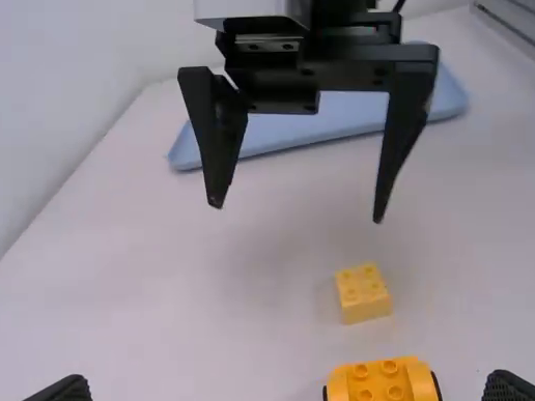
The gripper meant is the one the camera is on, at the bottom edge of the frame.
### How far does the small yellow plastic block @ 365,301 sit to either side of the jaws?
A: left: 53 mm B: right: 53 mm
B

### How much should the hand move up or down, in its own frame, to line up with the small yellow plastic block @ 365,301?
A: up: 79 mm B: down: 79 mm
B

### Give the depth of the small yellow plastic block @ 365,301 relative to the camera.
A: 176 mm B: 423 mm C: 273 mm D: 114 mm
C

